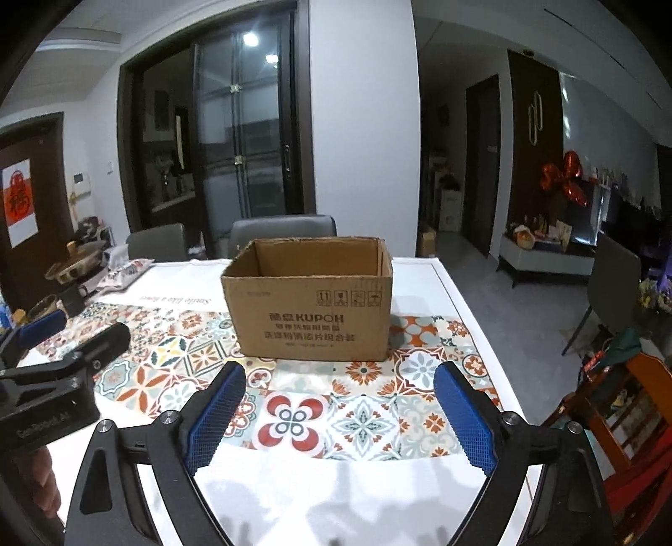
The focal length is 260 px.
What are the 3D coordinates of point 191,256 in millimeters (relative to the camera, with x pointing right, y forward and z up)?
(-1446, 2219, 317)

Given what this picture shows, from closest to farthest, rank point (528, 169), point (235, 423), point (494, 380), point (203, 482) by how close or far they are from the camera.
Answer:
point (203, 482) < point (235, 423) < point (494, 380) < point (528, 169)

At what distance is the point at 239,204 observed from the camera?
1.56 metres

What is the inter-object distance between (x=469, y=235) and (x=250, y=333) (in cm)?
339.3

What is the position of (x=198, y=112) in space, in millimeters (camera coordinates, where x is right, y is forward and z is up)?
(-942, 1231, 1178)

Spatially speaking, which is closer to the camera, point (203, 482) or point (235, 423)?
point (203, 482)

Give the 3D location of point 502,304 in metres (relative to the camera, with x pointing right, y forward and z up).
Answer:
(1.283, 1.762, -0.119)

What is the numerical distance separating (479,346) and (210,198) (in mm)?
1764

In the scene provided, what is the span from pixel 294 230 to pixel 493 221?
96.18 inches

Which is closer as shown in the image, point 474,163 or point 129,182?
point 129,182

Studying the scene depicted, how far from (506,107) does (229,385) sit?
9.416ft

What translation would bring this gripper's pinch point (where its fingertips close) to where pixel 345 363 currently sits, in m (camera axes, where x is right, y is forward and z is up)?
(0.007, 0.259, -0.078)

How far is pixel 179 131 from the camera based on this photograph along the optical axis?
258.2 cm

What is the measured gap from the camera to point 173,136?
215.2cm

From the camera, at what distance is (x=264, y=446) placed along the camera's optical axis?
262 mm

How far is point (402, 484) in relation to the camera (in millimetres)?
216

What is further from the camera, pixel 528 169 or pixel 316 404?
pixel 528 169

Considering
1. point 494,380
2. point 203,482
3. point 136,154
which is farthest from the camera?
point 136,154

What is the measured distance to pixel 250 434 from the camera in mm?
276

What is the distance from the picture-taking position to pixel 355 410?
31.1 centimetres

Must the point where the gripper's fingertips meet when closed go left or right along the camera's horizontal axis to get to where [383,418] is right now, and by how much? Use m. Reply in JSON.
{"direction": "right", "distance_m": 0.054}

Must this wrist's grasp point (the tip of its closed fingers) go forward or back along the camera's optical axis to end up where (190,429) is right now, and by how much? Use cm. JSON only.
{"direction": "back", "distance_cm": 6.4}

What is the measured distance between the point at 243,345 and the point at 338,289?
0.19 m

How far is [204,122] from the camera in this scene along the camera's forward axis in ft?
4.17

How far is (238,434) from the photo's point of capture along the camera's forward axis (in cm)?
27.3

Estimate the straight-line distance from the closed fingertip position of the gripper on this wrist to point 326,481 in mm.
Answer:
197

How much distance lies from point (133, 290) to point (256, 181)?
109.4 centimetres
